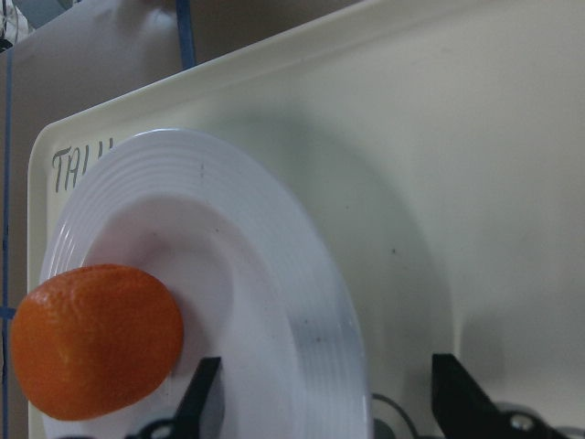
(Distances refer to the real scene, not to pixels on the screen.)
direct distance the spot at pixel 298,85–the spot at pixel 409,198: 7.4 cm.
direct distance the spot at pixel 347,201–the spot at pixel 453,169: 4.5 cm.
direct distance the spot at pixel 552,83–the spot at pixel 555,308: 7.3 cm.
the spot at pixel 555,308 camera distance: 13.6 cm.
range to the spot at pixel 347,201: 18.0 cm.
